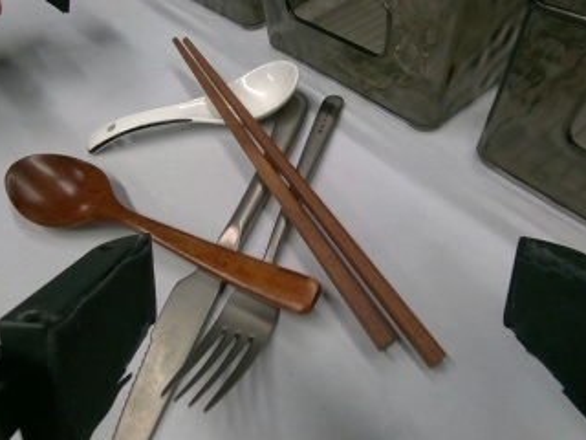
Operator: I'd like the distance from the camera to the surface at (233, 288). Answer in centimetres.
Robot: 17.1
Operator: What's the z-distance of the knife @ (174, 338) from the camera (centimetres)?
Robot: 15.7
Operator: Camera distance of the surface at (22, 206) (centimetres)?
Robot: 20.0
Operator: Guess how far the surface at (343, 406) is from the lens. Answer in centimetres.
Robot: 13.8
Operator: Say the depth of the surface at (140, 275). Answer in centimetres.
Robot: 8.2
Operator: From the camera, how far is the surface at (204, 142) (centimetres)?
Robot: 23.4
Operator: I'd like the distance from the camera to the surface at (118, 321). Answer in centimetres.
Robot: 7.4
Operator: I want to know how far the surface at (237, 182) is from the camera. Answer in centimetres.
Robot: 21.1
